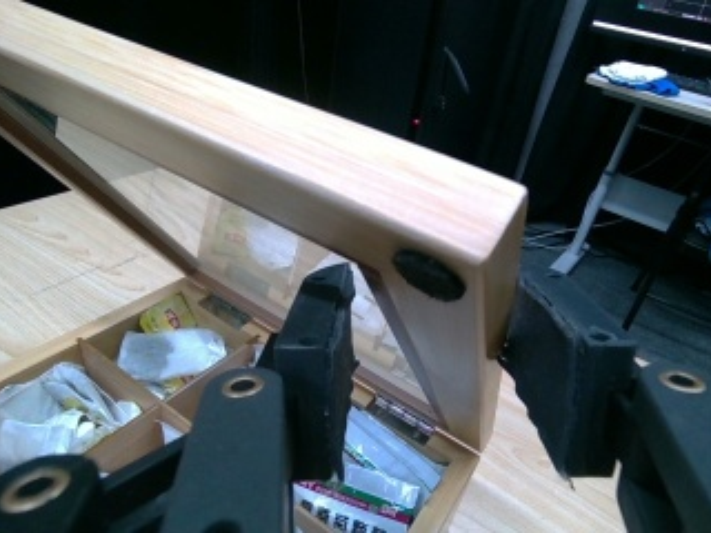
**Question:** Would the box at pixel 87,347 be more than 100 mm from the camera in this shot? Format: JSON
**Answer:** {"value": true}

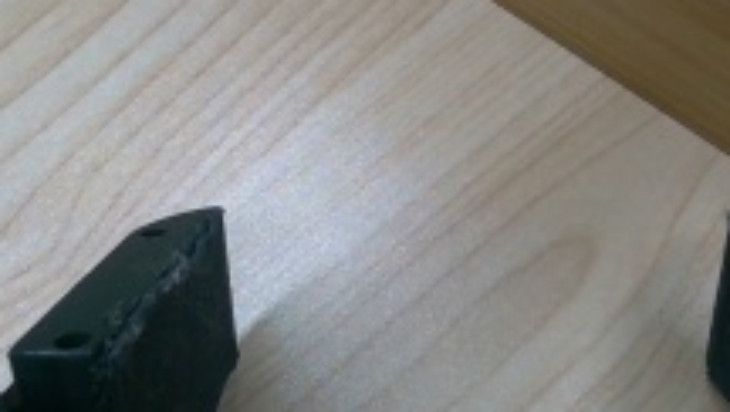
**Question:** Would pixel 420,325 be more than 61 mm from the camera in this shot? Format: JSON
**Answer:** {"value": true}

